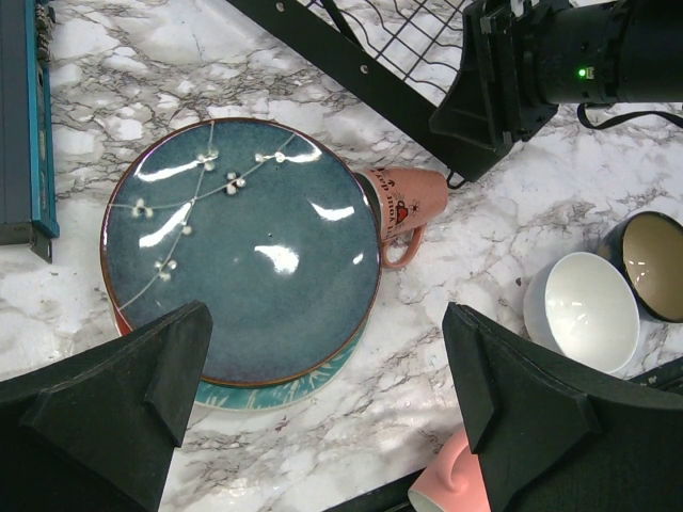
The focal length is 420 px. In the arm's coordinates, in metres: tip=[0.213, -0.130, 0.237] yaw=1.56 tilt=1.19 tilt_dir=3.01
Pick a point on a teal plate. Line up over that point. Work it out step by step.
Teal plate: pixel (211, 395)
Spot straight below the gripper: (263, 353)
Error right in the image ≈ -0.035 m
Error up in the image ≈ -0.030 m
Image right, in the arm's axes = (cos(yaw), sin(yaw)) = (cos(1.56), sin(1.56)) = (0.011, 1.000)
Image up, in the arm's axes = (-sin(yaw), cos(yaw)) = (-1.000, 0.011)
Move = error right · image right + error up · image up = -0.035 · (0.011, 1.000) + (-0.030) · (-1.000, 0.011) = (0.030, -0.035) m
Target = tip + move = (0.213, -0.130) + (0.030, -0.035) = (0.243, -0.165) m
Distance to move = √(0.030² + (-0.035)²) = 0.046 m
Lined up already (within 0.02 m)? 0.046 ≥ 0.02, so no
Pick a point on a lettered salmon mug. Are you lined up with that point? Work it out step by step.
Lettered salmon mug: pixel (407, 196)
Spot straight below the gripper: (263, 353)
Error right in the image ≈ 0.114 m
Error up in the image ≈ 0.135 m
Image right, in the arm's axes = (cos(yaw), sin(yaw)) = (cos(1.56), sin(1.56)) = (0.011, 1.000)
Image up, in the arm's axes = (-sin(yaw), cos(yaw)) = (-1.000, 0.011)
Move = error right · image right + error up · image up = 0.114 · (0.011, 1.000) + 0.135 · (-1.000, 0.011) = (-0.134, 0.115) m
Target = tip + move = (0.213, -0.130) + (-0.134, 0.115) = (0.079, -0.015) m
Distance to move = √((-0.134)² + 0.115²) = 0.177 m
Lined up (within 0.02 m)? 0.177 ≥ 0.02, so no
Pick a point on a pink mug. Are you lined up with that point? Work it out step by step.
Pink mug: pixel (449, 485)
Spot straight below the gripper: (263, 353)
Error right in the image ≈ 0.139 m
Error up in the image ≈ -0.096 m
Image right, in the arm's axes = (cos(yaw), sin(yaw)) = (cos(1.56), sin(1.56)) = (0.011, 1.000)
Image up, in the arm's axes = (-sin(yaw), cos(yaw)) = (-1.000, 0.011)
Move = error right · image right + error up · image up = 0.139 · (0.011, 1.000) + (-0.096) · (-1.000, 0.011) = (0.098, 0.138) m
Target = tip + move = (0.213, -0.130) + (0.098, 0.138) = (0.311, 0.008) m
Distance to move = √(0.098² + 0.138²) = 0.169 m
Lined up (within 0.02 m)? 0.169 ≥ 0.02, so no
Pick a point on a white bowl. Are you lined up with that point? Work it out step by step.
White bowl: pixel (580, 303)
Spot straight below the gripper: (263, 353)
Error right in the image ≈ 0.339 m
Error up in the image ≈ 0.063 m
Image right, in the arm's axes = (cos(yaw), sin(yaw)) = (cos(1.56), sin(1.56)) = (0.011, 1.000)
Image up, in the arm's axes = (-sin(yaw), cos(yaw)) = (-1.000, 0.011)
Move = error right · image right + error up · image up = 0.339 · (0.011, 1.000) + 0.063 · (-1.000, 0.011) = (-0.059, 0.340) m
Target = tip + move = (0.213, -0.130) + (-0.059, 0.340) = (0.154, 0.210) m
Distance to move = √((-0.059)² + 0.340²) = 0.345 m
Lined up (within 0.02 m)? 0.345 ≥ 0.02, so no
